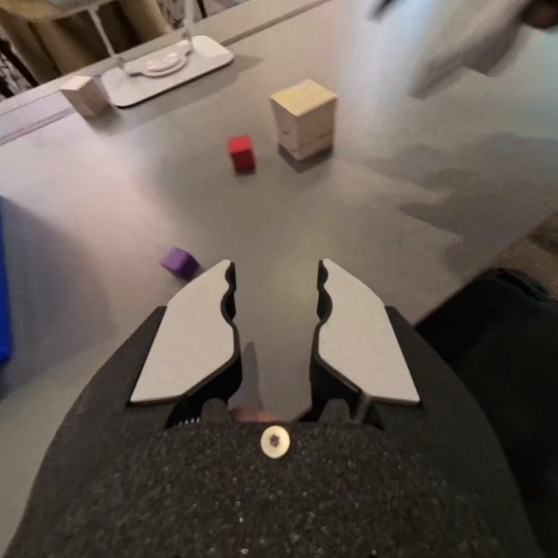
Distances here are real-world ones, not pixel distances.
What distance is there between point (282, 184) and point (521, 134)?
0.261 meters

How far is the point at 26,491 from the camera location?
0.159 m

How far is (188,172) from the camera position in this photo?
0.292m

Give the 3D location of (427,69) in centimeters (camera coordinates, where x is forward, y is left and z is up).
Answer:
(16.2, -10.3, 14.5)

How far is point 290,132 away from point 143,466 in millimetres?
291

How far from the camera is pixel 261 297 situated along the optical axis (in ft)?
0.666

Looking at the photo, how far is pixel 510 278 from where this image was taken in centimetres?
35.2

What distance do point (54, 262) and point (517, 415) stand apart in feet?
1.708

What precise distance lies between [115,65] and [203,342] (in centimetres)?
68.3

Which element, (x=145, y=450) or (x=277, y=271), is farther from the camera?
(x=277, y=271)

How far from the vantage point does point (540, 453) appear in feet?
0.742

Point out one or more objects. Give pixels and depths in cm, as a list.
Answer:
- small red cube (241,152): 26.1 cm
- grey table (302,229): 23.0 cm
- blue box (4,286): 24.0 cm
- biggest wooden cube (303,119): 23.7 cm
- smaller purple cube (179,265): 20.4 cm

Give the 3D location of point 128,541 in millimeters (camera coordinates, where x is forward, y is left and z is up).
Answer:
(37, 24, -42)

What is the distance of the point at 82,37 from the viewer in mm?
1075

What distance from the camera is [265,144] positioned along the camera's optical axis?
298mm

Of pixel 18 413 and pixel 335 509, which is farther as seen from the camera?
pixel 18 413

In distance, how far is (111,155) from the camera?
0.330m

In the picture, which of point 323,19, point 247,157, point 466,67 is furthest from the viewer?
point 323,19
